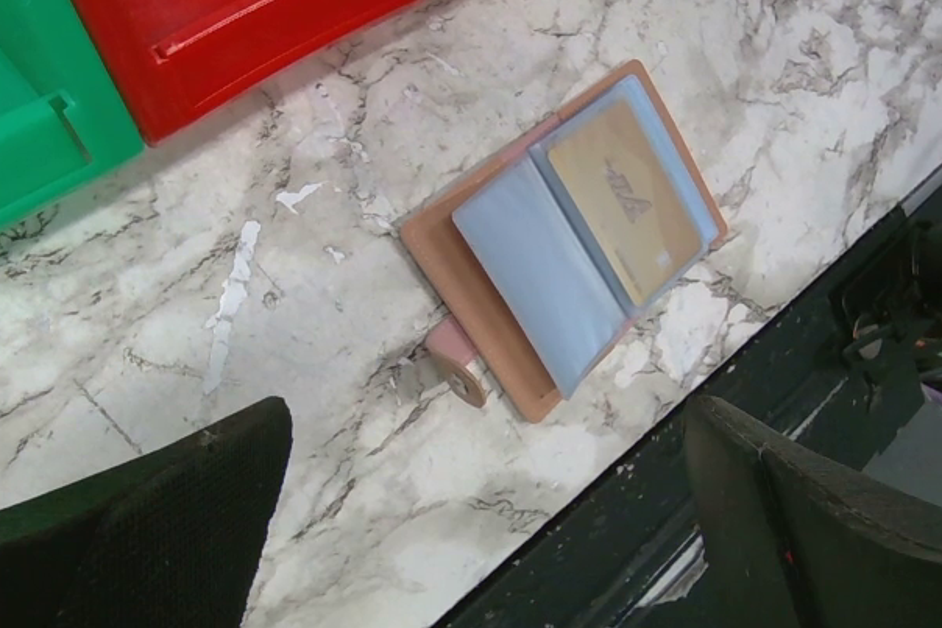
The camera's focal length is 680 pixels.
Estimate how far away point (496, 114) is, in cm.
29.9
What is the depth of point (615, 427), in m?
0.33
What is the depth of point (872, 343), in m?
0.43
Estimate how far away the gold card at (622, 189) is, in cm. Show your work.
True size ~ 8.5 cm
Edges: (585, 125), (672, 276)
Size in the image = sqrt((672 - 585)**2 + (276 - 125)**2) = 174 px
Distance from the camera = focal length * true size / size in the image = 680 * 8.5 / 174 = 33.2 cm
